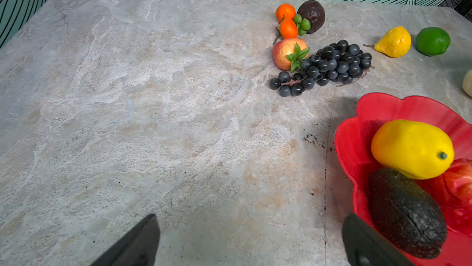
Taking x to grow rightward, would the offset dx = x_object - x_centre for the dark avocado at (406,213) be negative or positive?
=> positive
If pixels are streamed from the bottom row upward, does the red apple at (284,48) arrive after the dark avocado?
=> yes
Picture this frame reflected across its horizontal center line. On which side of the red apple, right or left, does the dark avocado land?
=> right
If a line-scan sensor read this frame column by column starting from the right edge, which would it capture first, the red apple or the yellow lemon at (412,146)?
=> the yellow lemon
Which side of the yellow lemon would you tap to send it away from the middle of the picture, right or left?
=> left
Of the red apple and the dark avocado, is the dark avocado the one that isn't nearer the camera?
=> no
